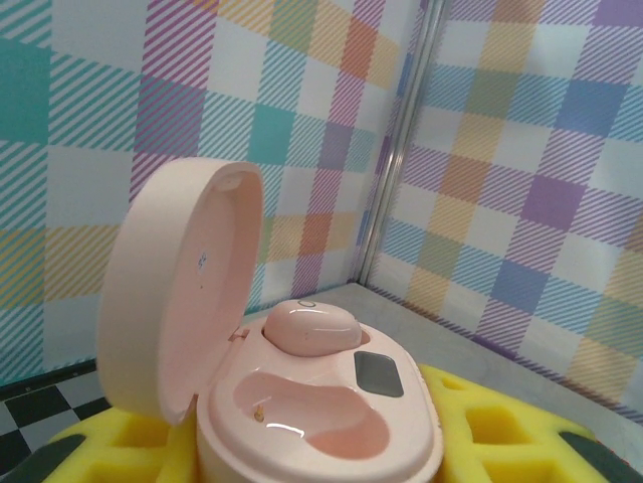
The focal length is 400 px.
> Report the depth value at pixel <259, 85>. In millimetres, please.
569 millimetres
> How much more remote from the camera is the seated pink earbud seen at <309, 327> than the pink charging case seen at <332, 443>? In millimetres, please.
22 millimetres
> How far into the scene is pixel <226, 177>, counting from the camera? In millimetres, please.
69 millimetres
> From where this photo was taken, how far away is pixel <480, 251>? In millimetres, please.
835 millimetres
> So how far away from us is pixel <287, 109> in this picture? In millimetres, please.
628 millimetres
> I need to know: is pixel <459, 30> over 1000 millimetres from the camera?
No
